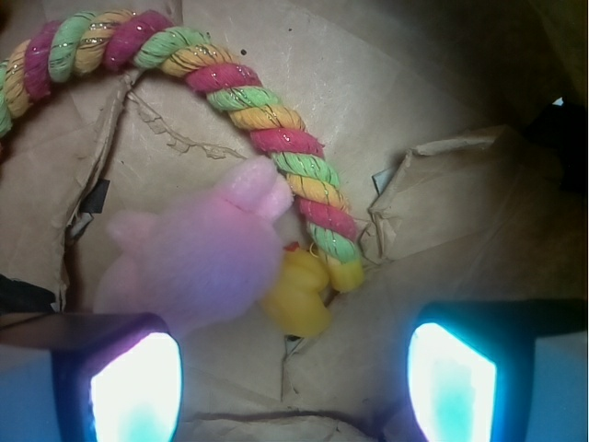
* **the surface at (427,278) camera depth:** 5 inches
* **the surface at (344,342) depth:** 5 inches
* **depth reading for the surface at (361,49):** 4 inches
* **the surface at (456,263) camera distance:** 5 inches
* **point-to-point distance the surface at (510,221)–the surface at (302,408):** 5 inches
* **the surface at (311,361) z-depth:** 5 inches
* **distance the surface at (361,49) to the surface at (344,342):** 5 inches
